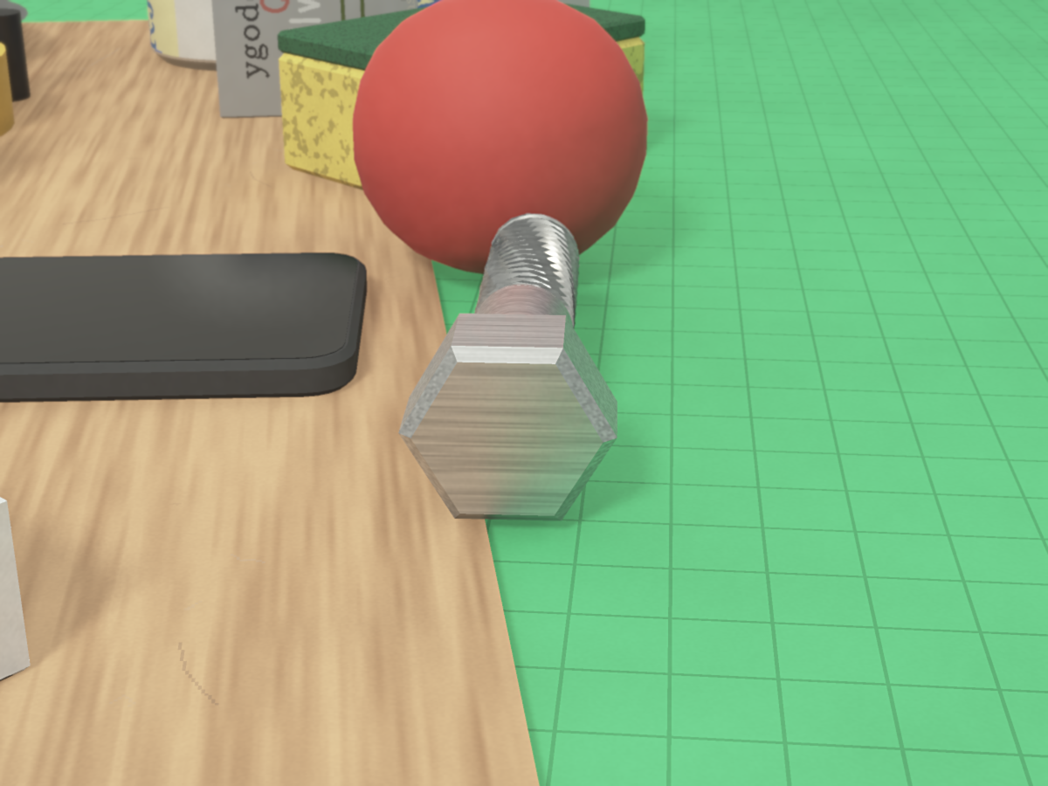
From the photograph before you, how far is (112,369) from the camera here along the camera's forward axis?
0.313 metres

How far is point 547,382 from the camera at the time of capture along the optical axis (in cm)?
25.7

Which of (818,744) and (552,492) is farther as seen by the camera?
(552,492)

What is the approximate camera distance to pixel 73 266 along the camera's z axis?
0.367 meters

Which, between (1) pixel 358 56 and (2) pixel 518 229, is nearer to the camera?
(2) pixel 518 229

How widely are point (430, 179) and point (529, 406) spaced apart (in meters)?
0.110

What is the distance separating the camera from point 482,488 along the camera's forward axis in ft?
0.870

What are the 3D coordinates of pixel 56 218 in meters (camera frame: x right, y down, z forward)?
(-0.125, -0.047, 0.430)

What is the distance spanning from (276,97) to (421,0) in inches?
2.28

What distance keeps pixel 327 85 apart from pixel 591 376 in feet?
0.698

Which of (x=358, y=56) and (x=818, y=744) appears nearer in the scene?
(x=818, y=744)

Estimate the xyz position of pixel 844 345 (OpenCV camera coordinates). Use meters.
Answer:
(0.070, -0.010, 0.352)

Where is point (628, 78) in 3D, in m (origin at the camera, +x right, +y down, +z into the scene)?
(0.024, -0.072, 0.367)

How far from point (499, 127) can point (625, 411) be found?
0.073m

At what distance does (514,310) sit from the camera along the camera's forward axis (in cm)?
29.0

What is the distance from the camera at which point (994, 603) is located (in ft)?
0.819

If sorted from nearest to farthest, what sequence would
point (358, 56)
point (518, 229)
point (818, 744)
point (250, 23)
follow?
1. point (818, 744)
2. point (518, 229)
3. point (358, 56)
4. point (250, 23)

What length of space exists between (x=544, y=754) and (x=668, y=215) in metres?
0.252

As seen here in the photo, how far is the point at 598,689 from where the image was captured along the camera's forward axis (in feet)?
0.747

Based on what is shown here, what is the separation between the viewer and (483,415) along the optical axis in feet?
0.853

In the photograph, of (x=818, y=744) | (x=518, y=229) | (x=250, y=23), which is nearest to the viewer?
(x=818, y=744)

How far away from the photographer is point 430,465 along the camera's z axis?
0.264 metres

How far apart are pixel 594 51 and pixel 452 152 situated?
0.041m
